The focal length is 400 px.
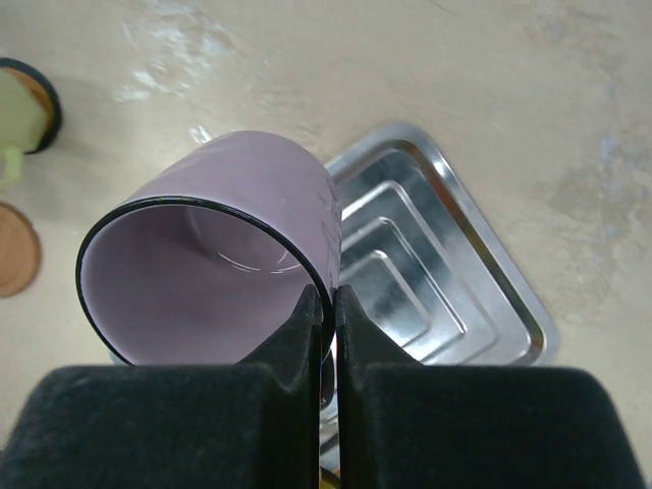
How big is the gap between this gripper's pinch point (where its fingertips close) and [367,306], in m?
0.218

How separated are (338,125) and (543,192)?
186 millimetres

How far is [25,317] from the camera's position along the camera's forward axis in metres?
0.379

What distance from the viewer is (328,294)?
12.8 cm

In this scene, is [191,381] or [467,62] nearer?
[191,381]

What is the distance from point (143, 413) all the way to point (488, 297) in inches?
14.17

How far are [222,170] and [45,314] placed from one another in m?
0.353

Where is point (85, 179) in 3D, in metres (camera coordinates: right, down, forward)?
(-0.225, -0.063, 0.360)

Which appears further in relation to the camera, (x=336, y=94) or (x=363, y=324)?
(x=336, y=94)

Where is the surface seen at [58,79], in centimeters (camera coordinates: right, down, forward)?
(-24.2, -15.0, 34.9)

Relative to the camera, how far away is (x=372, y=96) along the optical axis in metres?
0.340

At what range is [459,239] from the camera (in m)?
0.350

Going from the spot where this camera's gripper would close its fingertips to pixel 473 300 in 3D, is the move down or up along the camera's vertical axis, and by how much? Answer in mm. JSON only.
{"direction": "down", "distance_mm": 29}

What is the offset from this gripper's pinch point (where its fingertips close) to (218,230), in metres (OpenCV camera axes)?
(-0.055, -0.025, 0.046)

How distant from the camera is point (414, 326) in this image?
363 millimetres

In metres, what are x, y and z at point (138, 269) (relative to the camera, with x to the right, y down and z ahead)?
(-0.077, 0.008, 0.157)

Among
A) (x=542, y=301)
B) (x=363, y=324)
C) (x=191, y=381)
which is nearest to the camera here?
(x=191, y=381)

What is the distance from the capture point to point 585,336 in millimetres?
358

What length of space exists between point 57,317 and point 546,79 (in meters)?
0.490

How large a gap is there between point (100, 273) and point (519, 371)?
14.3 centimetres

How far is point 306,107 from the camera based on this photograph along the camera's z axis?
34.3 cm

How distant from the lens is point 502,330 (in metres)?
0.359

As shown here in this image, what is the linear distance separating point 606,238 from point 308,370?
36.7 cm

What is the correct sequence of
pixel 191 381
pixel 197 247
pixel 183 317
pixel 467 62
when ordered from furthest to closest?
pixel 467 62 → pixel 197 247 → pixel 183 317 → pixel 191 381

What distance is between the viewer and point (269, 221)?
0.394 feet

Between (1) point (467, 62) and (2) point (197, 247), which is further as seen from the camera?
(1) point (467, 62)

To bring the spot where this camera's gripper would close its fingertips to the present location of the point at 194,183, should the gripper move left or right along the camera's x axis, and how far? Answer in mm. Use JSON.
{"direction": "left", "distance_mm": 41}
